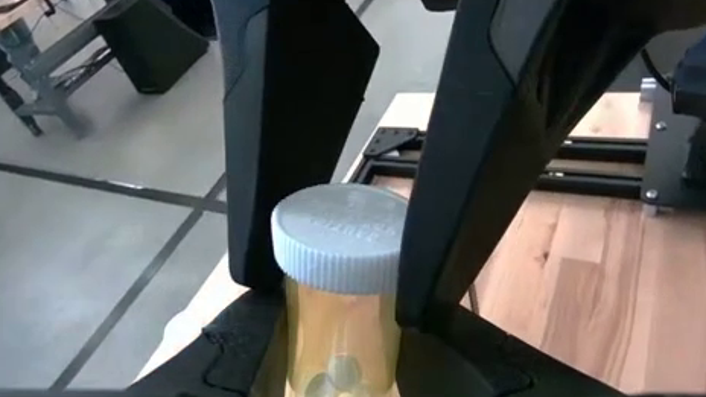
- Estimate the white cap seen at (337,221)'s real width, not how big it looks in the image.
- 22 millimeters.
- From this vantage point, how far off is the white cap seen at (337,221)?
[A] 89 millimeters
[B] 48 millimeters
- A
